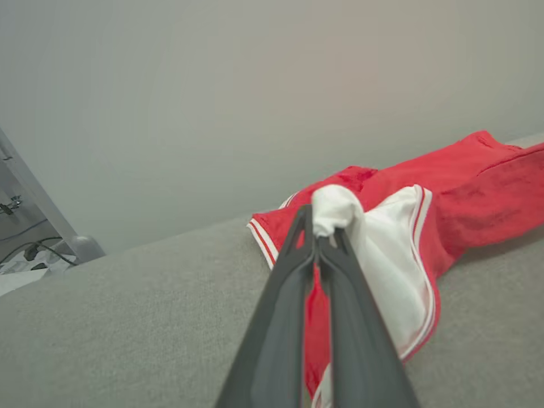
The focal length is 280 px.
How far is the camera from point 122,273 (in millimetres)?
324

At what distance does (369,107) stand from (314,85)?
0.417ft

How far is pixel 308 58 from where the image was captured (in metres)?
0.464

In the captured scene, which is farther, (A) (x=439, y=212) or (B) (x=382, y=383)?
(A) (x=439, y=212)

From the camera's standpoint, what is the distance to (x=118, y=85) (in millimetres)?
447

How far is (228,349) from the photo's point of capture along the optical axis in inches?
8.72

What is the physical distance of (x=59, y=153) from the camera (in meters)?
0.496

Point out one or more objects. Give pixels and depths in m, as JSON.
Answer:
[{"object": "garment", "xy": [509, 181], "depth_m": 0.219}]

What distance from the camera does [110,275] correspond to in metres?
0.326

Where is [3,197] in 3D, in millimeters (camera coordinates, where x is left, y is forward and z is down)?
(1234, 1371, -31)

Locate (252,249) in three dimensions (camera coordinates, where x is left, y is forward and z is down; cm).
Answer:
(2.0, 31.1, 4.9)

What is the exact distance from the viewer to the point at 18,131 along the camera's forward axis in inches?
18.29

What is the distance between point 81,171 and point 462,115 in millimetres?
793

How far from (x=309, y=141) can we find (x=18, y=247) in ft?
3.372

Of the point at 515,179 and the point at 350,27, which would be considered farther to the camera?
the point at 350,27

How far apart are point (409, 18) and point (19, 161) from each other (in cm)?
71.2

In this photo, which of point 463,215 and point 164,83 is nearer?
point 463,215

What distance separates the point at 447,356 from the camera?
183 millimetres
